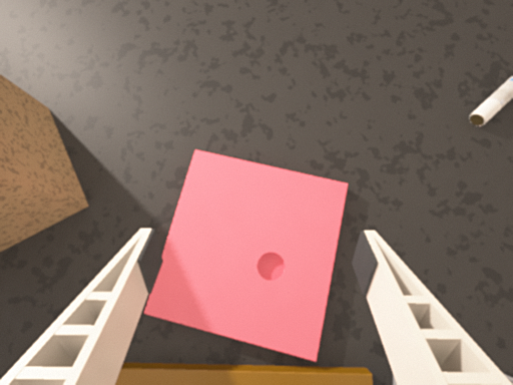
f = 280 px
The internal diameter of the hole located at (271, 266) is 1.7 cm.
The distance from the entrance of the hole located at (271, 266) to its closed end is 0.5 cm.
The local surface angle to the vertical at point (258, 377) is 88°.
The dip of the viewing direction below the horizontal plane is 76°.
